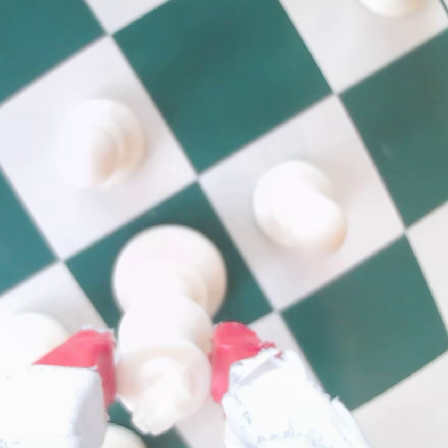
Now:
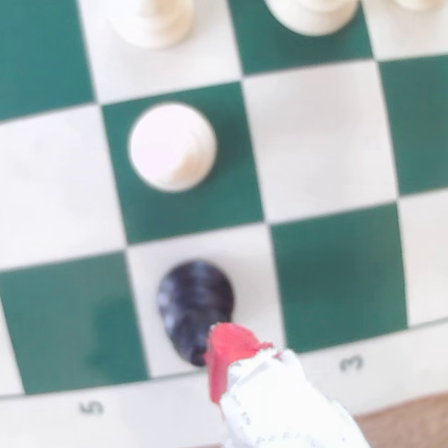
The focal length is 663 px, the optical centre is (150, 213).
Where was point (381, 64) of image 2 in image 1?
[284, 310]
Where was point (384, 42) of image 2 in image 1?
[280, 285]
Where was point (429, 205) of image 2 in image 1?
[373, 409]
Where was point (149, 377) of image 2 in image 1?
out of view
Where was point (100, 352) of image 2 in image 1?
out of view
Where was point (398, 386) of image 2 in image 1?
out of view
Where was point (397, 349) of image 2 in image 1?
out of view
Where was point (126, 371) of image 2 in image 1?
out of view
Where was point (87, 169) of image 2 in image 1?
out of view
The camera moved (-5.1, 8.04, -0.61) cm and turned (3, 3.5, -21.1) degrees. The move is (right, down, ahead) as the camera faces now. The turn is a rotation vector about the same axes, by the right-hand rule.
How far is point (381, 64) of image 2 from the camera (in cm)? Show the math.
Same point in image 1: (284, 310)
Lens distortion: too large to triangulate
Depth ≈ 16.4 cm
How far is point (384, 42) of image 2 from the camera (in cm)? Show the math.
Same point in image 1: (280, 285)
Lens distortion: too large to triangulate
Depth ≈ 16.3 cm
